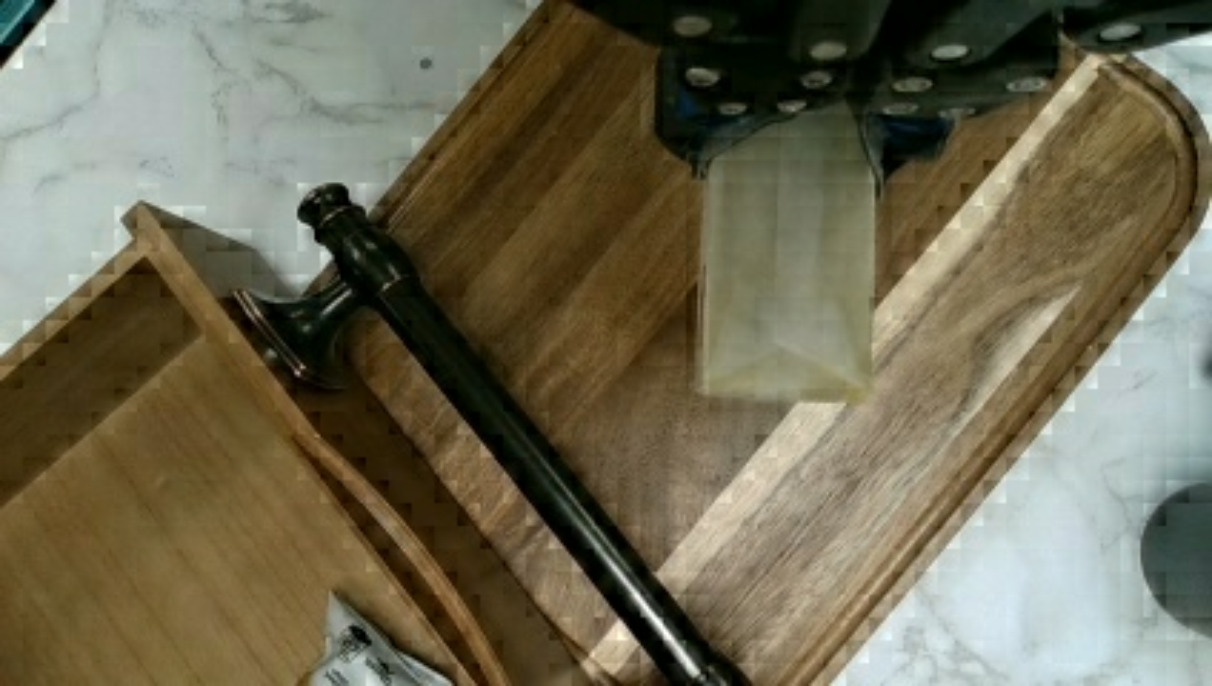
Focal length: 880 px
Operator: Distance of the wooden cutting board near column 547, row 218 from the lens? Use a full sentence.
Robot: From the viewpoint of this photo, the wooden cutting board near column 547, row 218 is 44.1 centimetres away.
